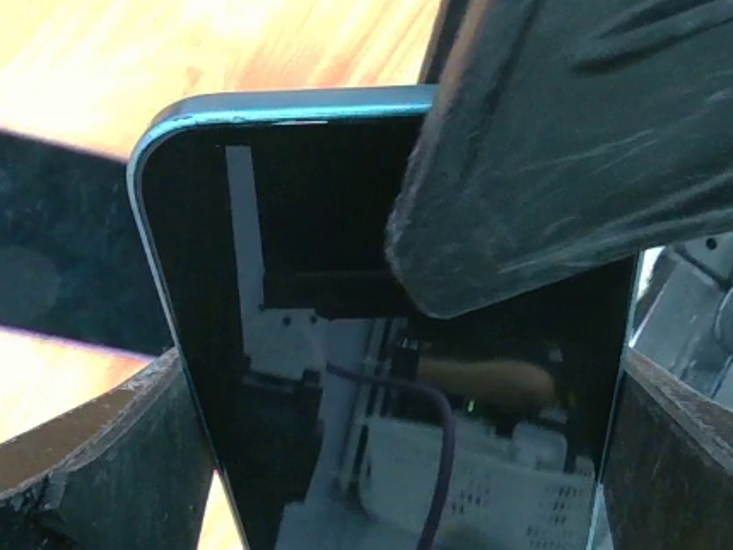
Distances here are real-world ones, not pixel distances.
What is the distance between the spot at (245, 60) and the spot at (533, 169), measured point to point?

24.9 centimetres

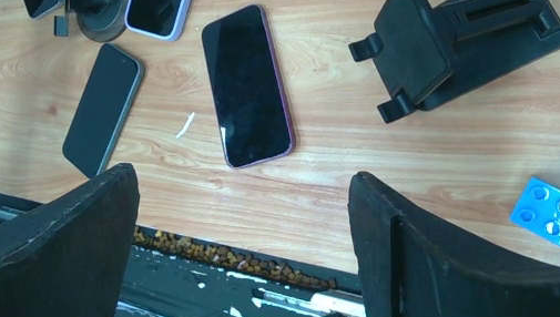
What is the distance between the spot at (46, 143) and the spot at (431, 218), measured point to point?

57.7 centimetres

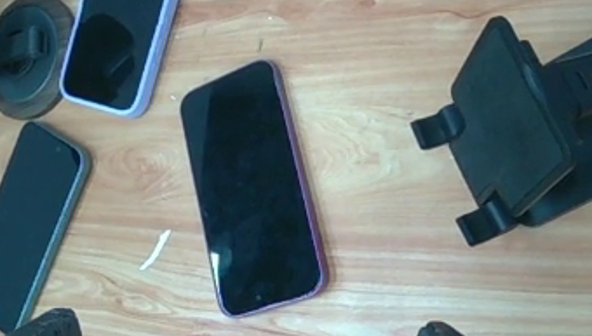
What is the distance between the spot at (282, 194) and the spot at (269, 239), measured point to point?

2.7 centimetres

